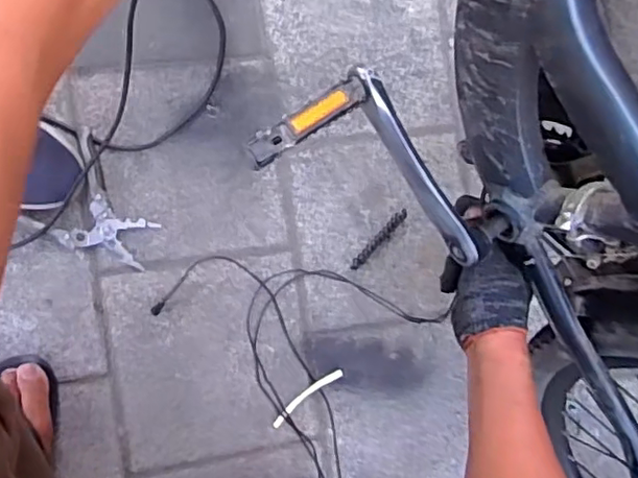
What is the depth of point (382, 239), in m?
0.860
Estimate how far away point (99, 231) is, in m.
0.785
